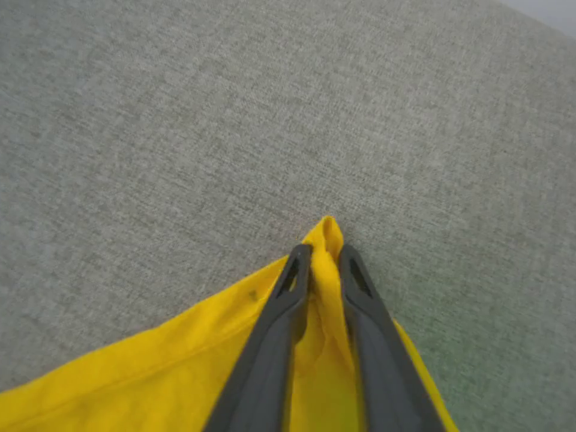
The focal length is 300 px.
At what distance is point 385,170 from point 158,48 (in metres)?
0.106

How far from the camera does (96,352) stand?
0.102 metres

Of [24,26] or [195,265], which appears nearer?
[195,265]

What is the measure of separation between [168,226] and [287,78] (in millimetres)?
76

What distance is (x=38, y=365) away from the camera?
100 millimetres

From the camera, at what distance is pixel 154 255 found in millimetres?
107

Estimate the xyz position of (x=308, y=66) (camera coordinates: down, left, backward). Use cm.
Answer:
(-6.4, -0.9, -12.6)

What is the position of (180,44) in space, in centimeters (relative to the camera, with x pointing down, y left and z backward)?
(-7.2, 4.5, -12.7)

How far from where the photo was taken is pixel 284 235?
0.355 ft

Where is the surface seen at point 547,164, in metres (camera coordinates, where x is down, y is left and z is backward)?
(-0.023, -0.116, -0.117)

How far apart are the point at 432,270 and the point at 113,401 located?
0.386 feet

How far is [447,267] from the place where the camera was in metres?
0.106

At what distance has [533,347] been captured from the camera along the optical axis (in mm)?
99

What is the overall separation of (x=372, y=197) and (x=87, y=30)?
0.136 meters

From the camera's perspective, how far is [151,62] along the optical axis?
0.125 m

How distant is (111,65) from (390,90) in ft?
0.376

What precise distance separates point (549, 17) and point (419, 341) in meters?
0.288

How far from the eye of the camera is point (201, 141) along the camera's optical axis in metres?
0.117

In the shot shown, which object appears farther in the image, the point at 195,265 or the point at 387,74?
the point at 387,74

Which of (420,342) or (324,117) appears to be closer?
(420,342)

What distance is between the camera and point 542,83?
12.8 cm
